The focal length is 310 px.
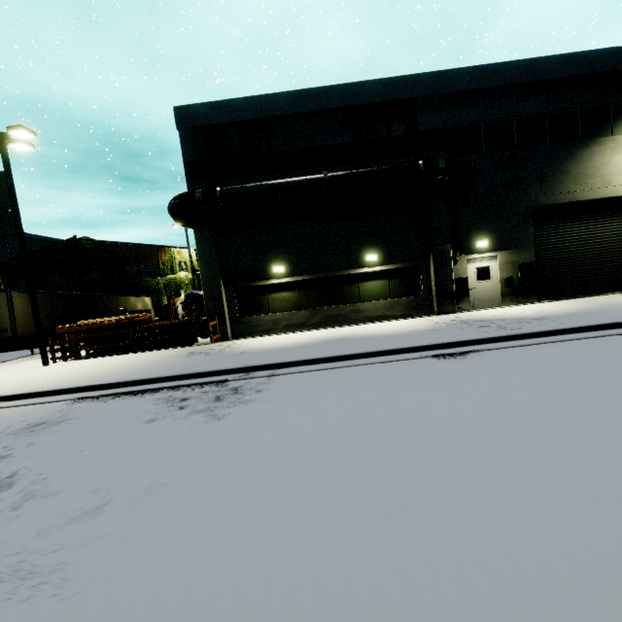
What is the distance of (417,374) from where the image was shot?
7.13m

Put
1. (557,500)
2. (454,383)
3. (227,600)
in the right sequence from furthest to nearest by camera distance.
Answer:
(454,383), (557,500), (227,600)

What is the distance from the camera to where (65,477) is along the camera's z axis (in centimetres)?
452

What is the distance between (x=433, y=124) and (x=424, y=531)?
1617 centimetres

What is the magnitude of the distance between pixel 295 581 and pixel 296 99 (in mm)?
16548

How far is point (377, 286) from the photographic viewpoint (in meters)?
15.2

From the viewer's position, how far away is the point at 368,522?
117 inches

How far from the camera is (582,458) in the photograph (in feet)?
11.5

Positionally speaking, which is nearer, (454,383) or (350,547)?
(350,547)

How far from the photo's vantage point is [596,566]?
2.30m

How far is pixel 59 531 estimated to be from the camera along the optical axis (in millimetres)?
3383

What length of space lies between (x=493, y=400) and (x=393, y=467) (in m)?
2.60

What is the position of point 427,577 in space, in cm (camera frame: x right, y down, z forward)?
(89, 204, 237)

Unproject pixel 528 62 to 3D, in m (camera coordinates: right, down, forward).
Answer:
(9.72, -11.11, 13.91)

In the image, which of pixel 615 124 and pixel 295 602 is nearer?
pixel 295 602

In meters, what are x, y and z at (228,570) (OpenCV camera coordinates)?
(-0.70, 2.21, 2.65)

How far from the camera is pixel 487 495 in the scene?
3129mm

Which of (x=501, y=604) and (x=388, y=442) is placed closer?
(x=501, y=604)

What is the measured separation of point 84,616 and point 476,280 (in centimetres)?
1647

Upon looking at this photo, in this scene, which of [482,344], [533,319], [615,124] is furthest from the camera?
[615,124]

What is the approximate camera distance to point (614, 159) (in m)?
14.5

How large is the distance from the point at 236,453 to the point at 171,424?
2139mm

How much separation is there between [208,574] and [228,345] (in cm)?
1072
